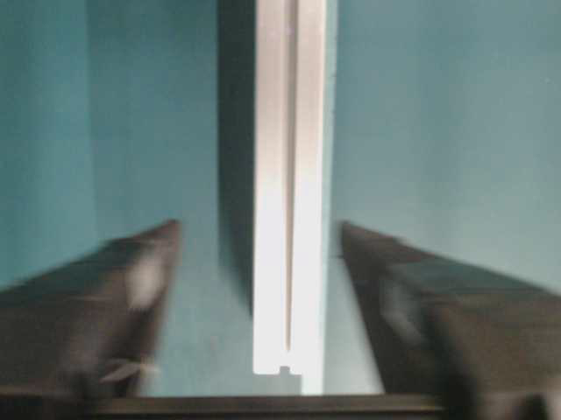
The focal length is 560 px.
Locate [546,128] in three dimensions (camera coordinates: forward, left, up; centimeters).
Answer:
(28.8, -14.2, 4.0)

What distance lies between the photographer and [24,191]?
0.934 feet

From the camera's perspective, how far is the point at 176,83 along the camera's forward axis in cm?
28.1

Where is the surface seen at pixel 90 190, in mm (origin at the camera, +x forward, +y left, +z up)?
(285, 91, 8)

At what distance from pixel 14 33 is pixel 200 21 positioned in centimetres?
9.3

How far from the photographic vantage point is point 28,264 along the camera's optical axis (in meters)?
0.288

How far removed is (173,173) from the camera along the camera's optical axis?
28.6 cm

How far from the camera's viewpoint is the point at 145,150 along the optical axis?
0.283m

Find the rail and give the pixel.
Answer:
[288, 192]

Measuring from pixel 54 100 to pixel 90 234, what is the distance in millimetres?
70

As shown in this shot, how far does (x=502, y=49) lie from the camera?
28.5 centimetres

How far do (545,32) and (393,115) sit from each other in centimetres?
8.7

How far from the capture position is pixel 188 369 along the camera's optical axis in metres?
0.299

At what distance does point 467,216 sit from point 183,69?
6.51 inches

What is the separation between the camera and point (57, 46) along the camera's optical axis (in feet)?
0.916
